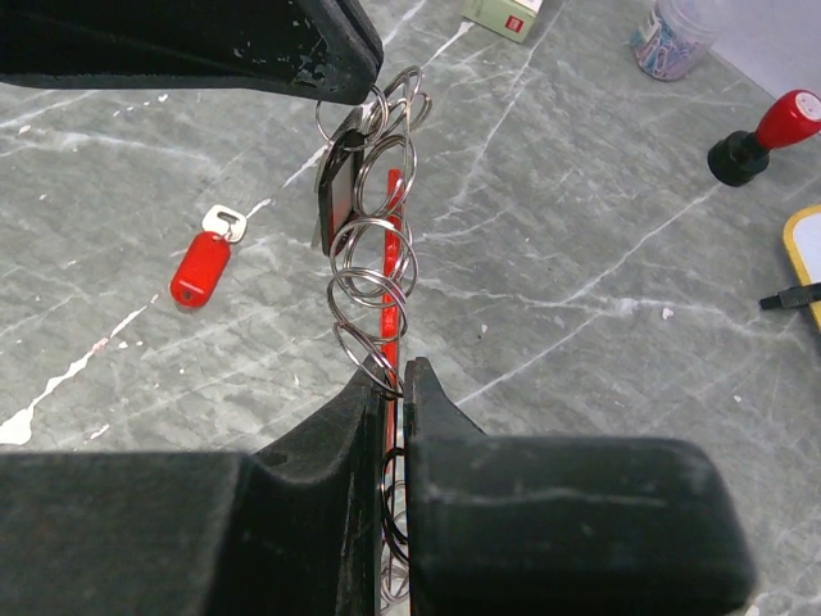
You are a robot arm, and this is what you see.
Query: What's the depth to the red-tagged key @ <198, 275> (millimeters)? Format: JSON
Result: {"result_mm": 293}
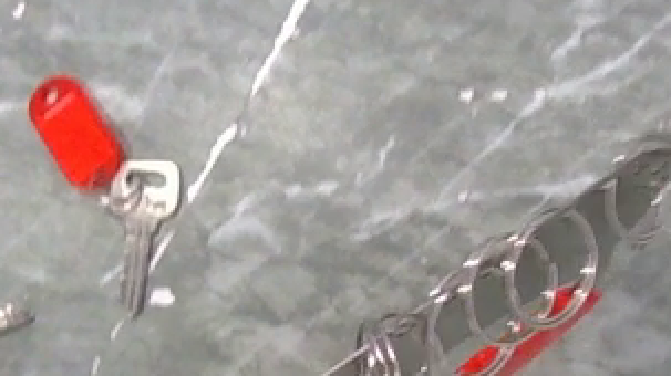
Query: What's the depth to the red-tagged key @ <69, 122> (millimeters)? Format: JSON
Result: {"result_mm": 304}
